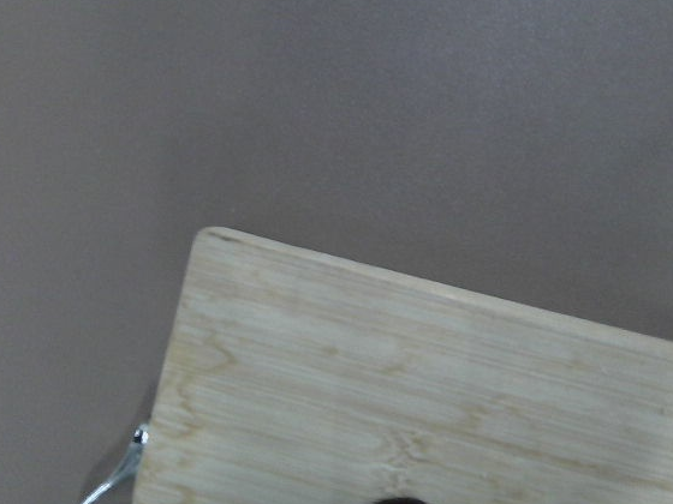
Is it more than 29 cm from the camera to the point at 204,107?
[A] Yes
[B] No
[B]
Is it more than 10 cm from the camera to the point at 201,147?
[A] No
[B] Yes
[B]
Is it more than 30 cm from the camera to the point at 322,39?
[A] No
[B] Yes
[A]
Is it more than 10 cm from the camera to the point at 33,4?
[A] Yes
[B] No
[A]
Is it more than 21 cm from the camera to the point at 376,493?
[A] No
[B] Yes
[A]
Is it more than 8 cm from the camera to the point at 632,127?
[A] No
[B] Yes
[B]
